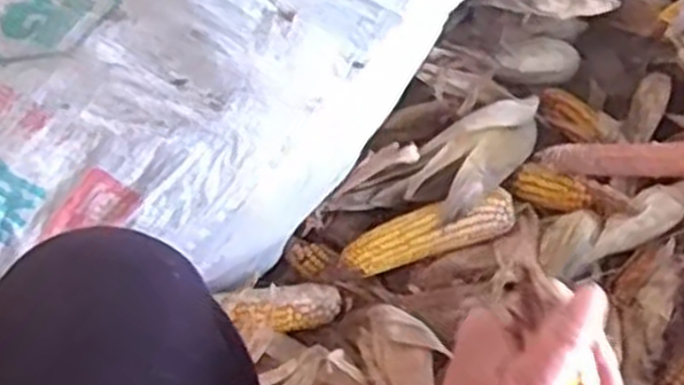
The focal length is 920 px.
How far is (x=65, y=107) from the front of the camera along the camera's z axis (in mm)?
794

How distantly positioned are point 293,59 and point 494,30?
10.17 inches

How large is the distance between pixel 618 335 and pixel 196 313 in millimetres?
462

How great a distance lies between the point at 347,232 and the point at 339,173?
0.259ft

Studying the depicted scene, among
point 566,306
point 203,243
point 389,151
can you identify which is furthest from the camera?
point 389,151

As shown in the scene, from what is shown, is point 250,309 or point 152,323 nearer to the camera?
point 152,323

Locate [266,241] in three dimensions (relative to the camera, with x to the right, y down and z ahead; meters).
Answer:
(-0.068, 0.045, 0.837)

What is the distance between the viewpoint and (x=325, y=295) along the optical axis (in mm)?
850

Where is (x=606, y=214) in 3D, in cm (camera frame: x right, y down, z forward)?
(25.5, 2.2, 88.5)

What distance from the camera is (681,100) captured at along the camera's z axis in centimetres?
101.4

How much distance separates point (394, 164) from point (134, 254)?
45.5 cm

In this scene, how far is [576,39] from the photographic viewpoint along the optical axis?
3.482ft

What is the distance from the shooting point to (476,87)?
93.7cm

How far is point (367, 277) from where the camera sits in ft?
2.829

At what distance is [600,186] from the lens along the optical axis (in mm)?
894

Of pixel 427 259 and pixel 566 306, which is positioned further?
pixel 427 259

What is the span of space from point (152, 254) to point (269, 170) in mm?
350

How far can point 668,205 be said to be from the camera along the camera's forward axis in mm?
867

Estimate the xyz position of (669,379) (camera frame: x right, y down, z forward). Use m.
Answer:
(0.283, 0.162, 0.783)

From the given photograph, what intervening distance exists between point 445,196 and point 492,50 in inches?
8.23

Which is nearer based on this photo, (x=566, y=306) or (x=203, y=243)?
(x=566, y=306)

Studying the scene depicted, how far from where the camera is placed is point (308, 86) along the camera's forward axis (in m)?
0.822

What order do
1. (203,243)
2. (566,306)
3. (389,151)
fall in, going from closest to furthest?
1. (566,306)
2. (203,243)
3. (389,151)
